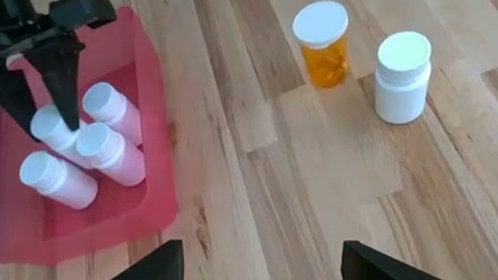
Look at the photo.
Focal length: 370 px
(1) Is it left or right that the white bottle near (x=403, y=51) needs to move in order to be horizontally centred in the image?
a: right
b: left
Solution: b: left
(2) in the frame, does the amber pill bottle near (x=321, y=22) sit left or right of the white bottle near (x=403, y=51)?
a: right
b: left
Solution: b: left
